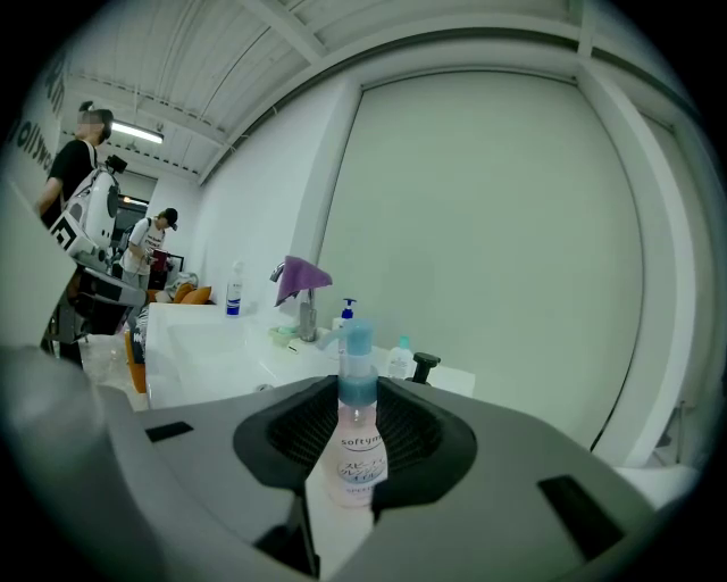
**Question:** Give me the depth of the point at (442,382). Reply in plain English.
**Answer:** The photo places the point at (442,382) at a depth of 37.0 centimetres.

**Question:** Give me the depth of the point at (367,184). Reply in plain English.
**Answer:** The photo places the point at (367,184) at a depth of 78.3 centimetres.

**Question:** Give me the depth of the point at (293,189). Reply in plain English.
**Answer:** The photo places the point at (293,189) at a depth of 78.1 centimetres.

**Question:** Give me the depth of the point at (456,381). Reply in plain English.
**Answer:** The photo places the point at (456,381) at a depth of 36.4 centimetres.

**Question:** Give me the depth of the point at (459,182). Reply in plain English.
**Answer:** The photo places the point at (459,182) at a depth of 57.2 centimetres.

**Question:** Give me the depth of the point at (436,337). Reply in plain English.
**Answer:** The photo places the point at (436,337) at a depth of 59.3 centimetres.

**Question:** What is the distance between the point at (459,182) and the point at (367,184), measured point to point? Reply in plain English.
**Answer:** Between the point at (459,182) and the point at (367,184), the distance is 43.6 centimetres.

